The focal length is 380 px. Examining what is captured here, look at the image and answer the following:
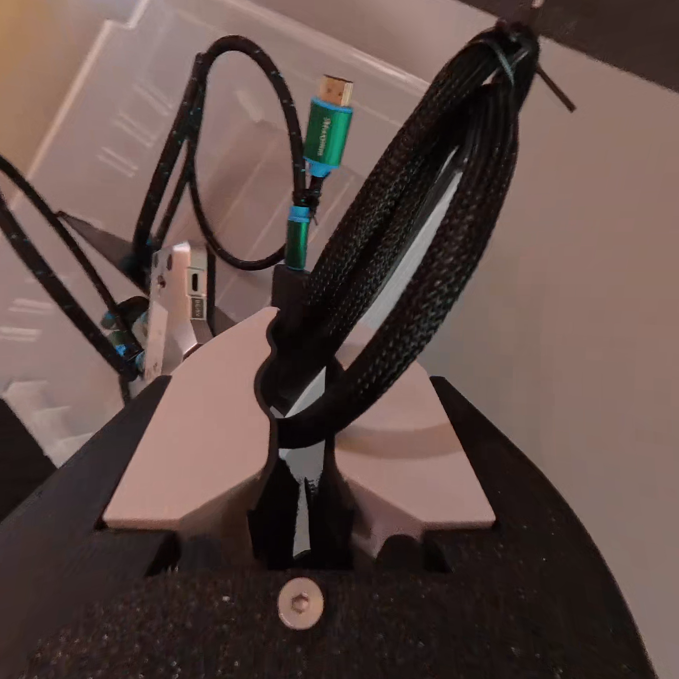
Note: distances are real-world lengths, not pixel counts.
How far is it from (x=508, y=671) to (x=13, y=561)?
69mm

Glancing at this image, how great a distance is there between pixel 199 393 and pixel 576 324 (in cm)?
21.1

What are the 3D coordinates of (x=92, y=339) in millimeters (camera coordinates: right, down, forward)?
(-118, 0, 173)

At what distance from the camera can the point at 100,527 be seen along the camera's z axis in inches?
2.34

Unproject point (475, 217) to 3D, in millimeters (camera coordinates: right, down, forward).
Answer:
(24, -23, 73)

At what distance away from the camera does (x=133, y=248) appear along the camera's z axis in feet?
0.656

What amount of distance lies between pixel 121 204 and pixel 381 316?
0.697 ft

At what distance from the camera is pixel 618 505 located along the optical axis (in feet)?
0.695

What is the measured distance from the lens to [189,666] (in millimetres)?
43

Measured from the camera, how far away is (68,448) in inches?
9.83

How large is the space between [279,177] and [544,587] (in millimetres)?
276

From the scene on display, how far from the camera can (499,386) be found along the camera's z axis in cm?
23.0

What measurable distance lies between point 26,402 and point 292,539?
0.710 ft

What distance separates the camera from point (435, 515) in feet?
0.219

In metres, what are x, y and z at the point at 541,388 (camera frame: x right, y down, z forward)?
(0.110, 0.026, 0.224)

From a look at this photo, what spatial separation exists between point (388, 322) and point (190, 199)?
25.5cm

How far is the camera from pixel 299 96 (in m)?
0.217

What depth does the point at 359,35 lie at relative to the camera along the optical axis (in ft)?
0.873
